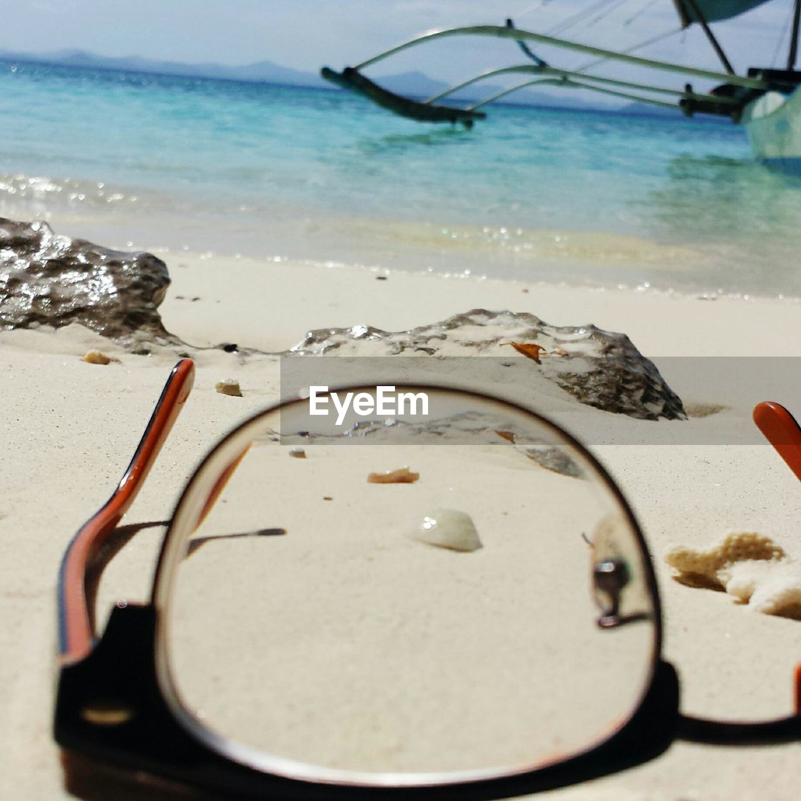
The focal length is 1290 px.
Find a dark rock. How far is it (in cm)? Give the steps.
Pixel: (485, 335)
Edges: (311, 331), (680, 399)
Apparent span = √((680 − 311)² + (399 − 331)²) = 375 px
Actual span ≈ 32.5 cm
Depth = focal length × actual span / apparent span = 1290 × 32.5 / 375 = 111.8 cm
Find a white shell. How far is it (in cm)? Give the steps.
Pixel: (447, 530)
Edges: (412, 527), (477, 535)
Apparent span = √((477 − 412)² + (535 − 527)²) = 65 px
Actual span ≈ 2.6 cm
Depth = focal length × actual span / apparent span = 1290 × 2.6 / 65 = 51.6 cm
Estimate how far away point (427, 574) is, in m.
0.50
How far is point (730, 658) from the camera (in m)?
0.55
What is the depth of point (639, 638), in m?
0.43
